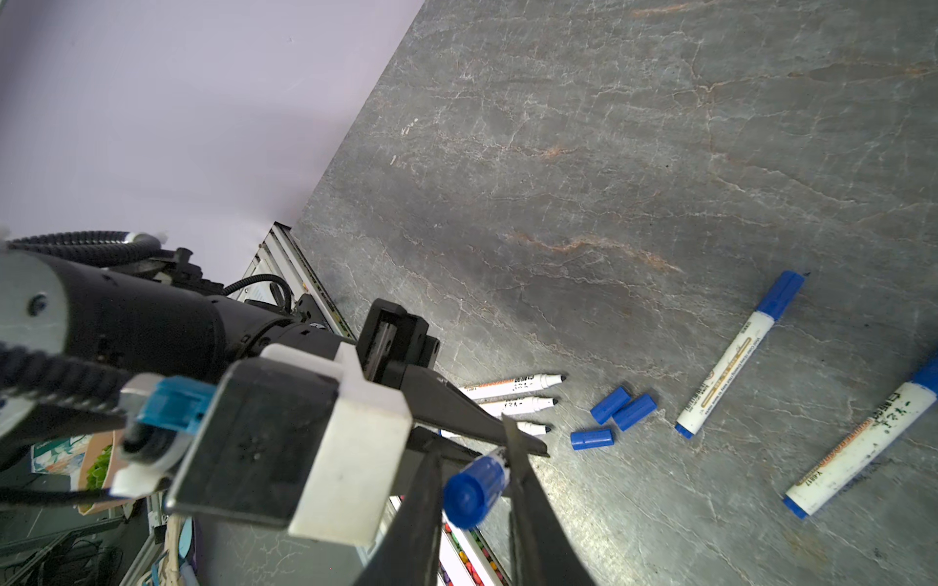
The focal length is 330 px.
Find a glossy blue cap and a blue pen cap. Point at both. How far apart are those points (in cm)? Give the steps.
Glossy blue cap: pixel (786, 287), depth ~ 23.7 cm
Blue pen cap: pixel (617, 399), depth ~ 27.7 cm
Difference across the image ~ 13.7 cm
Depth difference = 27.7 - 23.7 = 4.0 cm
Distance = sqrt(difference across the image**2 + depth difference**2) = sqrt(13.7**2 + 4.0**2) = 14.3 cm
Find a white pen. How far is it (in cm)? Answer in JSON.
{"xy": [532, 383], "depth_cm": 31.8}
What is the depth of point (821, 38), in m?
0.272
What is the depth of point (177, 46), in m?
0.466
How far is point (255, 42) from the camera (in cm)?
50.9
